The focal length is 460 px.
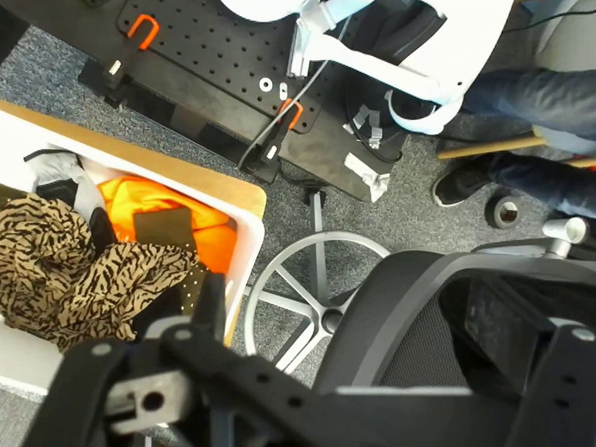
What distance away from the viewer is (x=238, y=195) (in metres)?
0.729

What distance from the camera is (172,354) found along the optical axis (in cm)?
10.7

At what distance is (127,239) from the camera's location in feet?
2.073

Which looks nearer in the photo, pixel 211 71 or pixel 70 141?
pixel 70 141

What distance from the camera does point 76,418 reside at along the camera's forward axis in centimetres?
8.2

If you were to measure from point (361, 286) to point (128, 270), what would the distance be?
38.8cm

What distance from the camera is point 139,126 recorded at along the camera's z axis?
133.5 cm

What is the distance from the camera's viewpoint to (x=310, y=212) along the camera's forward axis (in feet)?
4.818

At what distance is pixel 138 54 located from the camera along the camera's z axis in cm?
60.5

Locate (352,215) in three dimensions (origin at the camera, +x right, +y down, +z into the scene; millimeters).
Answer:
(183, -28, 1560)

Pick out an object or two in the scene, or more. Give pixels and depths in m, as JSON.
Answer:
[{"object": "brown-and-tan mottled cloth", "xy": [38, 261], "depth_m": 0.591}]

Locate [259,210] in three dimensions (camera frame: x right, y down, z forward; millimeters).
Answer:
(-63, -21, 741)

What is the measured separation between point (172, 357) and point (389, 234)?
60.36 inches

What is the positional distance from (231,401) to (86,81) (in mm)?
1312

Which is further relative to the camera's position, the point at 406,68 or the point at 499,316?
the point at 406,68

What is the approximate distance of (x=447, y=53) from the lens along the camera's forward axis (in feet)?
1.722

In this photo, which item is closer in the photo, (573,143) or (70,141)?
(70,141)

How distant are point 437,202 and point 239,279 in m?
1.178
